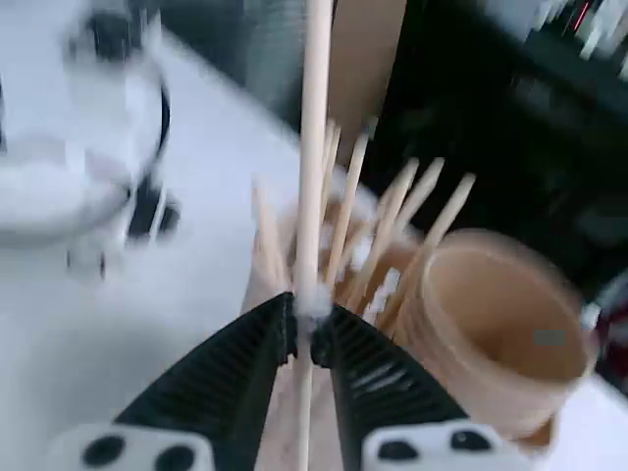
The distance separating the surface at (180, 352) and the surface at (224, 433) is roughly twenty-five centimetres.
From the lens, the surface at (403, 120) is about seventy centimetres away.
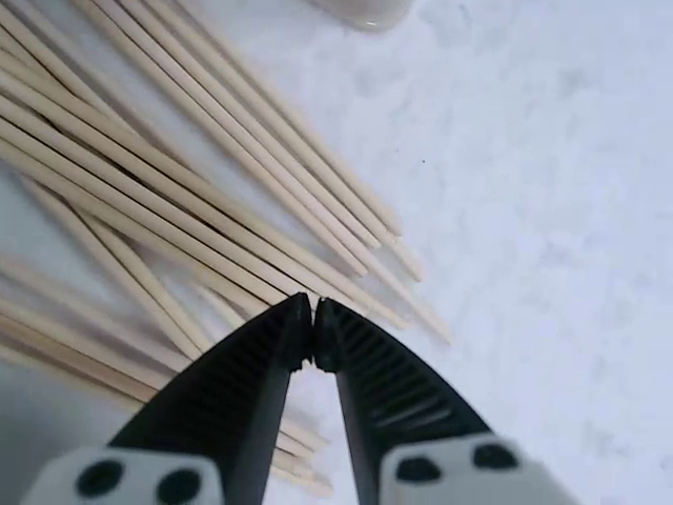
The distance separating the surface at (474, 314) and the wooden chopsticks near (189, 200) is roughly twelve centimetres.
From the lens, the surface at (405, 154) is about twenty centimetres away.
